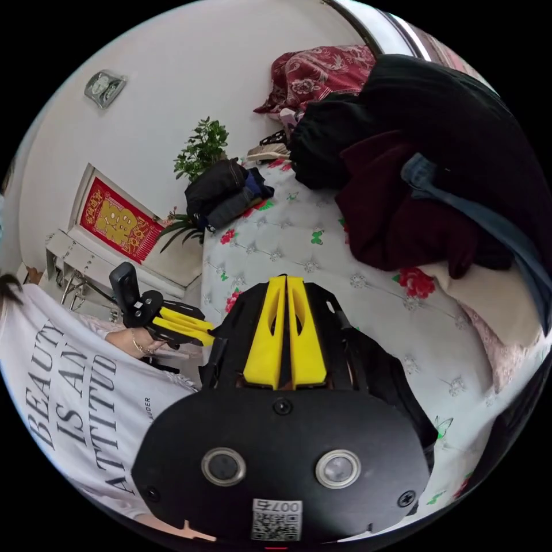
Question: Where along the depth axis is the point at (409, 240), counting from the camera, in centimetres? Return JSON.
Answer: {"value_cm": 25.3}

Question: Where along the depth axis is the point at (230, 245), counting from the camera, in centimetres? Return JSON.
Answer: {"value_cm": 55.0}

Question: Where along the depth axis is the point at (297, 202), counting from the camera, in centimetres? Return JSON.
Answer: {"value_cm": 48.3}

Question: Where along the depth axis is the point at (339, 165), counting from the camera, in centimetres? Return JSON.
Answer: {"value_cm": 35.6}

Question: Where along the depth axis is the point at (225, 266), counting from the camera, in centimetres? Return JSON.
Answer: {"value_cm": 50.8}

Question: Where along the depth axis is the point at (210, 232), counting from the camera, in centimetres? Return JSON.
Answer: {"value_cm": 67.6}

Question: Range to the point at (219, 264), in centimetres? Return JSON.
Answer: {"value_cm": 53.0}

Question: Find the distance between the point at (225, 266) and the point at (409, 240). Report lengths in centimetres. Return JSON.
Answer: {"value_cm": 50.7}

